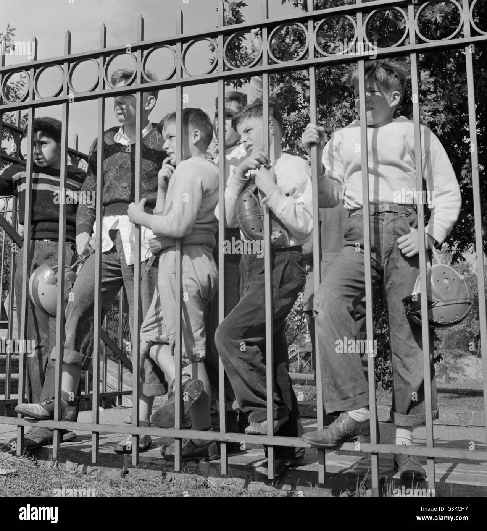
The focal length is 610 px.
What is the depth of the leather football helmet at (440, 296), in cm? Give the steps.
Edge pixels: (402, 300), (472, 300)
Real size: about 30.8 cm
Size in the image = 472 - 402 = 70 px
Distance from the camera = focal length * real size / size in the image = 610 * 30.8 / 70 = 268.4 cm
